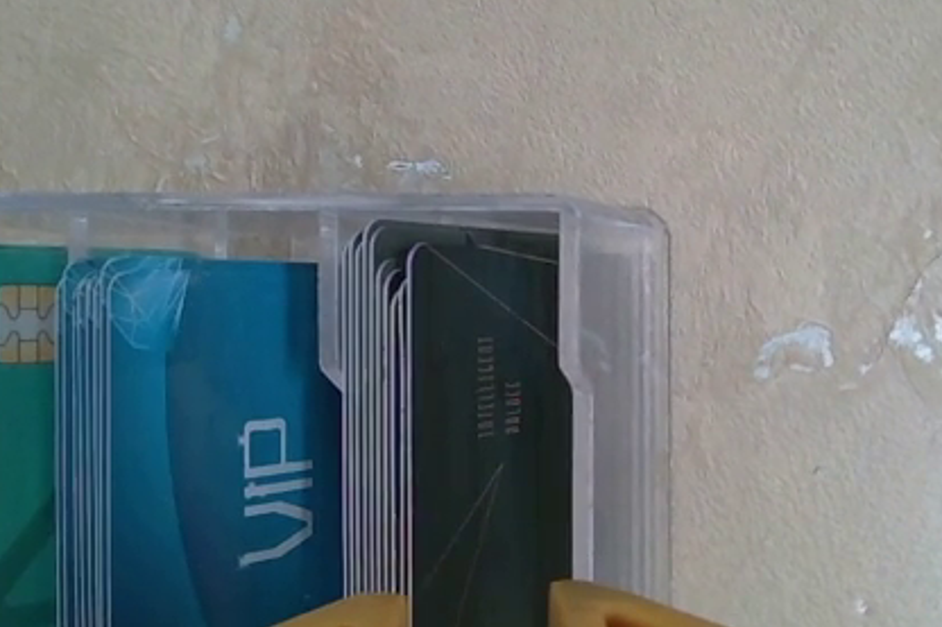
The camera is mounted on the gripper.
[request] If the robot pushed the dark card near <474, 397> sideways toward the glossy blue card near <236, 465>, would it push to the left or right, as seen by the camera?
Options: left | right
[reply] left
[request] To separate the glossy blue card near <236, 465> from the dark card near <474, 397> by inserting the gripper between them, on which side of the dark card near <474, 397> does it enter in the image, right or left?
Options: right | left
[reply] left
